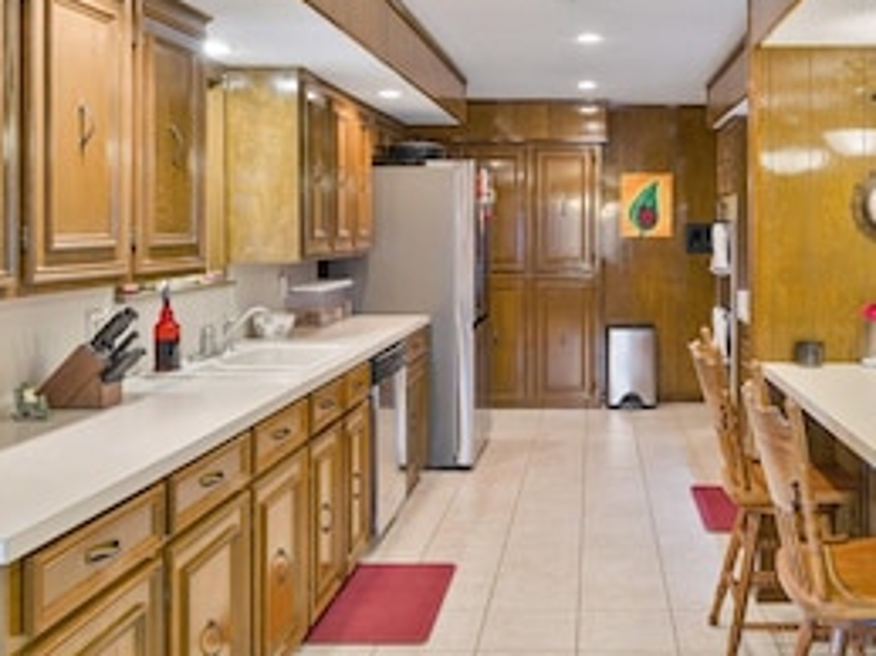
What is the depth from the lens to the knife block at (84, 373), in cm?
276.2
